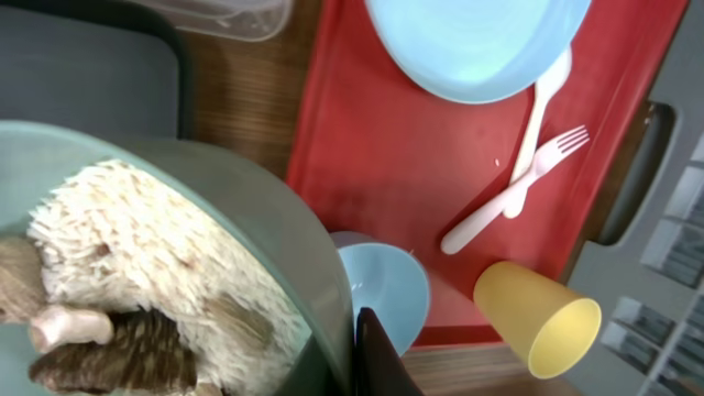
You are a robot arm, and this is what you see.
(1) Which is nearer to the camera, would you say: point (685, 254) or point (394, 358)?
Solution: Point (394, 358).
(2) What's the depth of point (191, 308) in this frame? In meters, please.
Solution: 0.096 meters.
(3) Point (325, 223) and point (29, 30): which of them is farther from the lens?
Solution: Point (325, 223).
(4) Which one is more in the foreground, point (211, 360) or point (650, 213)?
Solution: Point (211, 360).
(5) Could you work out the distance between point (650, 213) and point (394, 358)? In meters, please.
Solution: 0.391 meters.
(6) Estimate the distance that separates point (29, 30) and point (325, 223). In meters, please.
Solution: 0.194 meters.
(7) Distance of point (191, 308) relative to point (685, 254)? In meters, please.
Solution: 0.410 meters.
